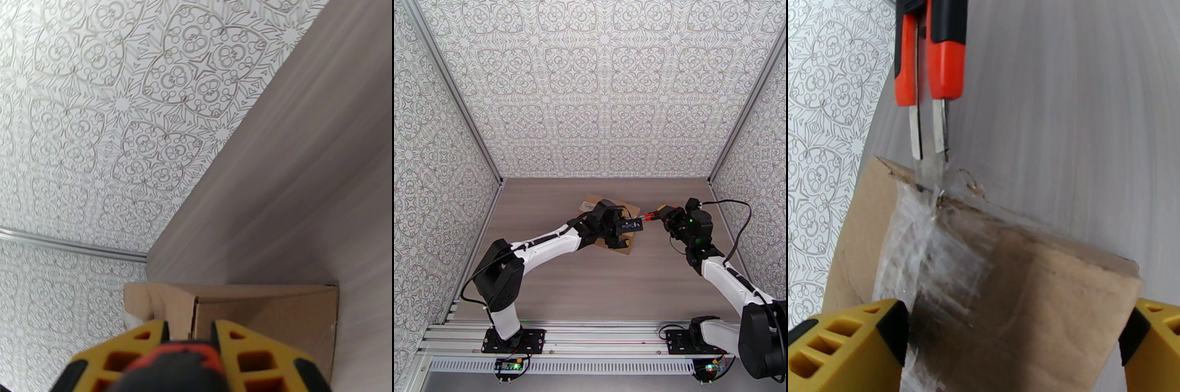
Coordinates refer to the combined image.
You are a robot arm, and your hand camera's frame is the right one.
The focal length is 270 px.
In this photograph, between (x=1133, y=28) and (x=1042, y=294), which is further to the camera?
(x=1133, y=28)

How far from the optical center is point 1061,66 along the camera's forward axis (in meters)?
0.27

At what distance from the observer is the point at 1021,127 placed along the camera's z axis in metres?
0.28

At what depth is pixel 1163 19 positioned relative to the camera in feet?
0.67

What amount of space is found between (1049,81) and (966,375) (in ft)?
0.92

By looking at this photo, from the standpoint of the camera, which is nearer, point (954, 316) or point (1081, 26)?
point (954, 316)

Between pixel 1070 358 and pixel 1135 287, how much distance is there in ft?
0.09

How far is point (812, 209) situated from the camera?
0.41m

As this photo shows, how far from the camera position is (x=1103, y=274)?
66mm

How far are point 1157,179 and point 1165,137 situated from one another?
4.1 cm

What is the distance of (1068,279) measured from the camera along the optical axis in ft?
0.23

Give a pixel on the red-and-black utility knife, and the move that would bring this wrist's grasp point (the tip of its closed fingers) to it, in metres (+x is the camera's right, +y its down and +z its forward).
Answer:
(930, 57), offset (-0.029, -0.091, -0.010)

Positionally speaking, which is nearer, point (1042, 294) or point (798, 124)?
point (1042, 294)

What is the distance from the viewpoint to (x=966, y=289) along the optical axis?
0.284 ft

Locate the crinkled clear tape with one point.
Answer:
(923, 259)

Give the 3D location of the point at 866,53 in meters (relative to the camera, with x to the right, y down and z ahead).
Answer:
(-0.258, -0.298, 0.477)

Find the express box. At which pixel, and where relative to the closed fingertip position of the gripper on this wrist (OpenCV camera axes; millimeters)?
(1026,296), offset (2, -16, -15)

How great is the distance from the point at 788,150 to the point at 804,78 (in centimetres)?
13.6

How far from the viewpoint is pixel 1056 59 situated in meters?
0.28

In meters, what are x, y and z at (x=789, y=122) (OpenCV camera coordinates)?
(-0.346, -0.122, 0.362)
